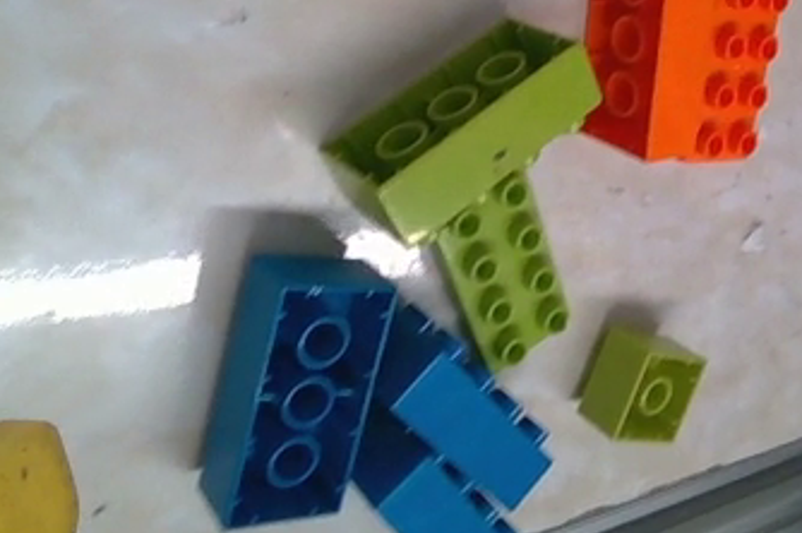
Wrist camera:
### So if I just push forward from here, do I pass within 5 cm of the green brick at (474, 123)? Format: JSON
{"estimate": true}

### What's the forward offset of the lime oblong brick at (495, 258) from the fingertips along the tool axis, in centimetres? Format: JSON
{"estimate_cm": 15.0}

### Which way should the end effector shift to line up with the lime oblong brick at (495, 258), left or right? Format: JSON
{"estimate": "left"}

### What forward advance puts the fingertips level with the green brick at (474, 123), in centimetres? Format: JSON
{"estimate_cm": 13.1}

